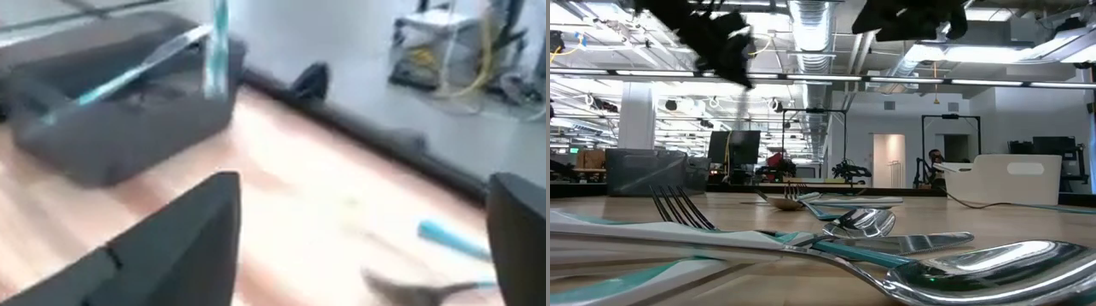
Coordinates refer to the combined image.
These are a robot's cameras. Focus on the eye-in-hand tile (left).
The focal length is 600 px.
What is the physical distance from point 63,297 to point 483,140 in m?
2.62

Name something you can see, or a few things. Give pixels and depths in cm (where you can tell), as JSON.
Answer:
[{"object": "dark bin", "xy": [116, 112], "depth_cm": 47.2}, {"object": "teal handle", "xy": [216, 37]}]

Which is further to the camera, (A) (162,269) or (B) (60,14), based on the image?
(B) (60,14)

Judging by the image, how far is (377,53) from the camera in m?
3.29

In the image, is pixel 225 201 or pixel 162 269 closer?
pixel 162 269

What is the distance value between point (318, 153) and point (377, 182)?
68 millimetres

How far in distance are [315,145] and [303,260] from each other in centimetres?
16.9

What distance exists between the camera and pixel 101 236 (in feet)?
1.49

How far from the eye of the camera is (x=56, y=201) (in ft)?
1.58

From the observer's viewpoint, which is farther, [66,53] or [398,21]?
[398,21]

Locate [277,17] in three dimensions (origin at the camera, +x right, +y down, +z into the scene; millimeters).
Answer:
(33, -830, 3628)

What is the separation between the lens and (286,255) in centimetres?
45.1

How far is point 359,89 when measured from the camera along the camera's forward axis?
286.5 centimetres

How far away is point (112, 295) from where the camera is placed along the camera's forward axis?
0.07 m

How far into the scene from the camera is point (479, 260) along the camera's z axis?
46.3 cm

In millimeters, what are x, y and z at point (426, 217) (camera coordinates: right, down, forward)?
(129, 54, 505)

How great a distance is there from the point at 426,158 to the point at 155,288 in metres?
0.52

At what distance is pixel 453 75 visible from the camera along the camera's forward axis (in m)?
3.01
